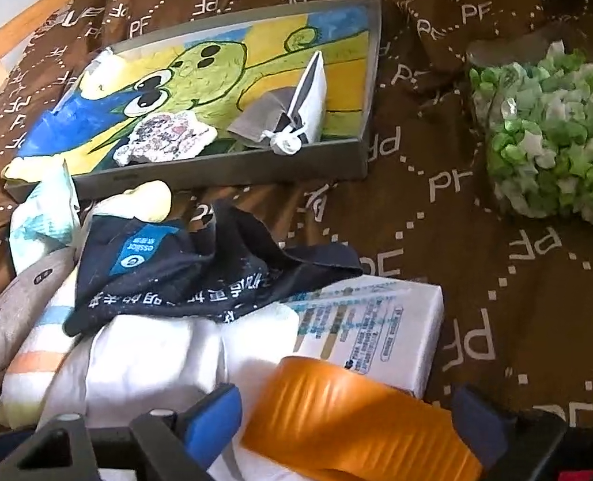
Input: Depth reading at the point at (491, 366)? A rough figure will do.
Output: Its depth is about 17 cm.
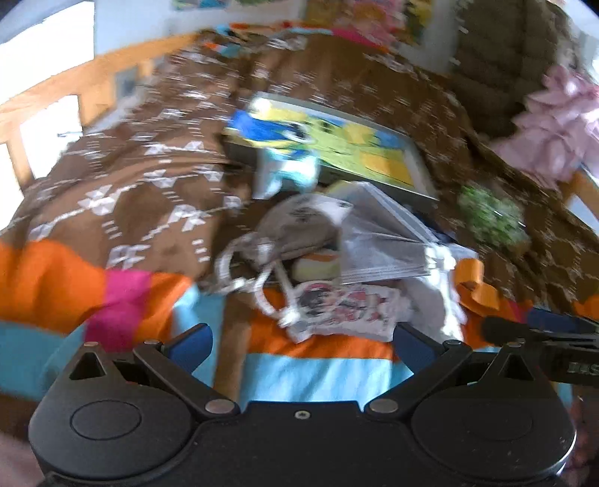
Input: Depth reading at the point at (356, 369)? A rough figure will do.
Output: Its depth is about 23 cm.
